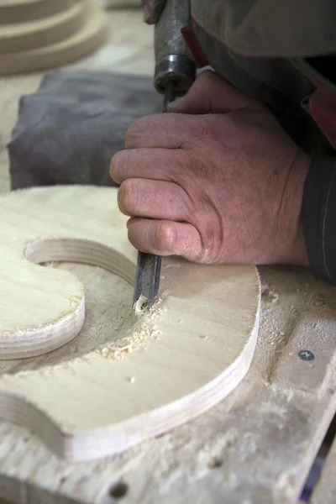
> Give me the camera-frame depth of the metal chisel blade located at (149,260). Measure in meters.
I'd estimate 0.580 m.
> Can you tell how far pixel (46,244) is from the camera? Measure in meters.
0.633 m from the camera.
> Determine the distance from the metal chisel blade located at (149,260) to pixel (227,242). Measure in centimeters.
That's roughly 5.1 cm.
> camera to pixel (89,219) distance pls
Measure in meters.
Depth: 0.655 m.
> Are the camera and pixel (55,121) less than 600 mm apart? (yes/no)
No
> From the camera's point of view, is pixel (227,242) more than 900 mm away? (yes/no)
No
